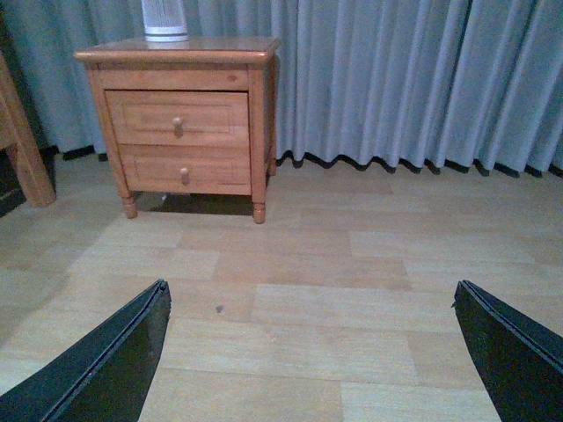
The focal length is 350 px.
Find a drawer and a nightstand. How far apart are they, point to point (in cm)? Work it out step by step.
Drawer: pixel (147, 118), depth ≈ 90.6 cm
Nightstand: pixel (186, 109), depth ≈ 88.8 cm
Difference across the image ≈ 10.9 cm
Depth difference = 90.6 - 88.8 = 1.8 cm
Total distance = √(difference across the image² + depth difference²) = √(10.9² + 1.8²) = 11.0 cm
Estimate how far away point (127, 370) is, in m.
0.079
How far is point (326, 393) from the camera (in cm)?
63.7
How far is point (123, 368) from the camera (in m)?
0.077
